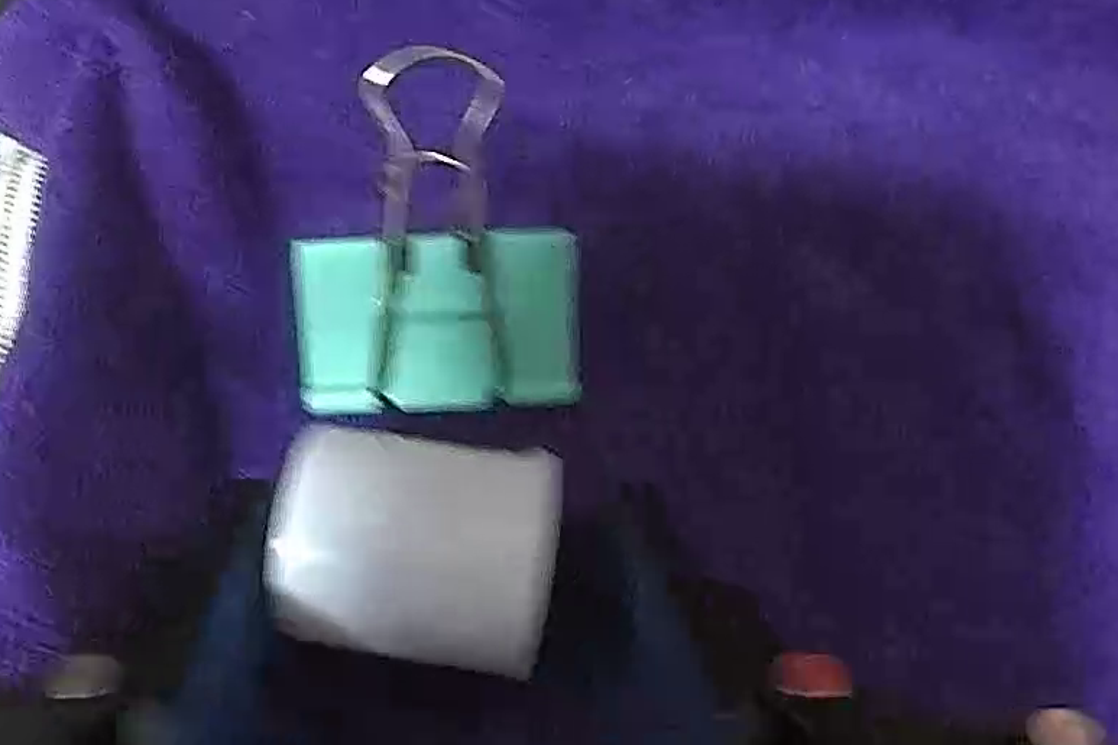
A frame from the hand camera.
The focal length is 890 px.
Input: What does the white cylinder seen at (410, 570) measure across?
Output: Maybe 3.4 cm.
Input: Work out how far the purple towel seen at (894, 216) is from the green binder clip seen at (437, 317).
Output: Looks like 9.8 cm.
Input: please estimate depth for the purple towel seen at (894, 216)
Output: It's roughly 16.2 cm from the lens.
